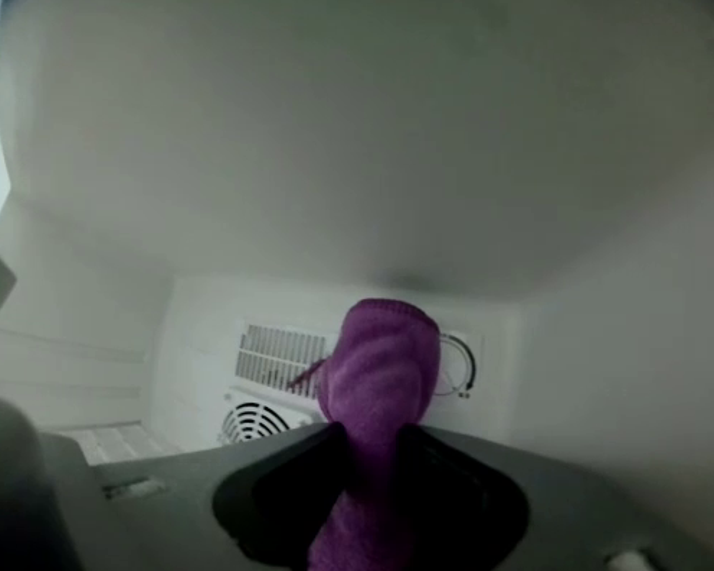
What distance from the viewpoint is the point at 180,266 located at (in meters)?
0.19

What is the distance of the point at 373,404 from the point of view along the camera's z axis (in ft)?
0.30

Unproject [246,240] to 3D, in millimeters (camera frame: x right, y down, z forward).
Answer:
(-69, -29, 130)

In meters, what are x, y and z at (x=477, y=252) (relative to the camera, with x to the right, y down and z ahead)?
(0.059, -0.018, 0.099)

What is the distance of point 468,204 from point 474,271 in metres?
0.05

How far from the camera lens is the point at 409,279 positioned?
0.14 meters

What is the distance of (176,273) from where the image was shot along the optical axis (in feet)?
0.70

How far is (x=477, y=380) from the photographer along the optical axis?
0.408 feet

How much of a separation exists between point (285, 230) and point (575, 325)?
15.9cm

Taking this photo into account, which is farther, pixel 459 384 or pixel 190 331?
pixel 190 331

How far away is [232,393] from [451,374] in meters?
0.18

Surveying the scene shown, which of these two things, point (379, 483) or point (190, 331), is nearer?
point (379, 483)

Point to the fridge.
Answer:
(343, 134)

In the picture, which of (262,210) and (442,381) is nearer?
(262,210)

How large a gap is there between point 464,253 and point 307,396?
14.4 centimetres

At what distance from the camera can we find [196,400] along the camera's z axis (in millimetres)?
175

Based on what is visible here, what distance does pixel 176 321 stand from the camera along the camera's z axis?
20.5 centimetres

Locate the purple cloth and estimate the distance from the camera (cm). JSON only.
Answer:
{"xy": [377, 370], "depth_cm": 10.0}

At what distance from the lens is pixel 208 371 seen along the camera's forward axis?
0.18 metres
